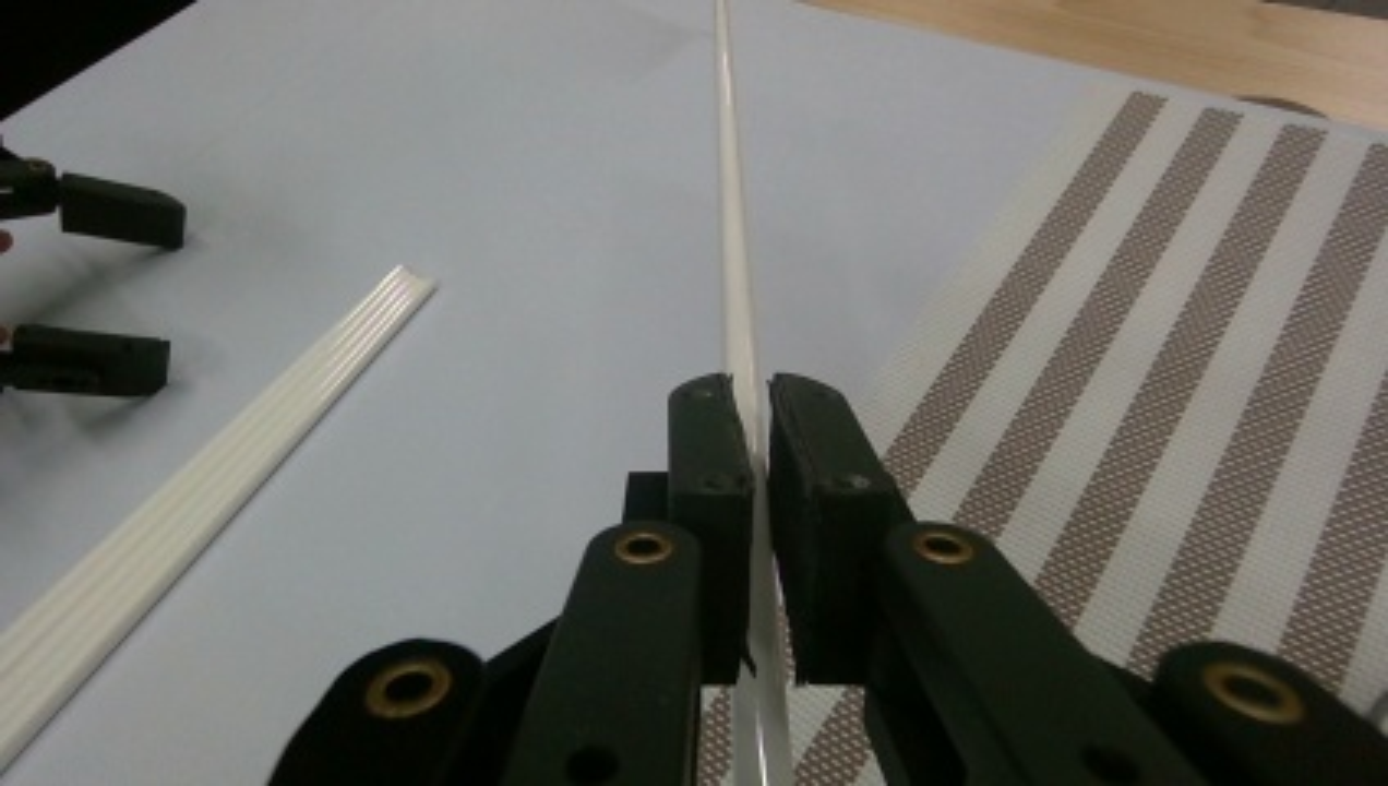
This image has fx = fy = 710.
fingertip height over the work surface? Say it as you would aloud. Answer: seventy-six millimetres
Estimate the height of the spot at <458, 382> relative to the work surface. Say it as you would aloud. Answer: zero millimetres
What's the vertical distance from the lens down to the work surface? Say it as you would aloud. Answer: one hundred seventy-three millimetres
